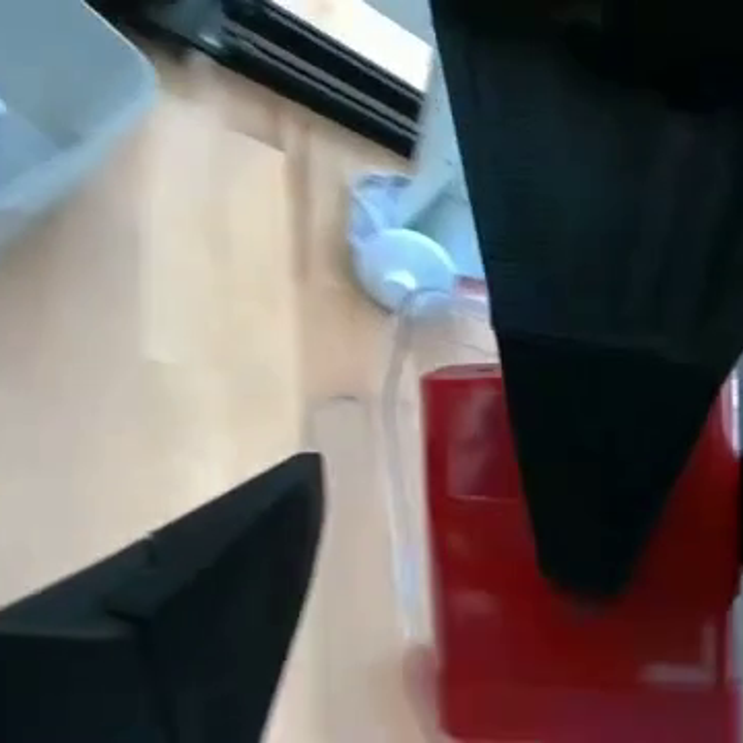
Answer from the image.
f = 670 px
- distance from fingertips to the red block at (469, 514)?
A. 0.6 inches
B. 3.1 inches
C. 1.0 inches
D. 1.8 inches
- A. 0.6 inches
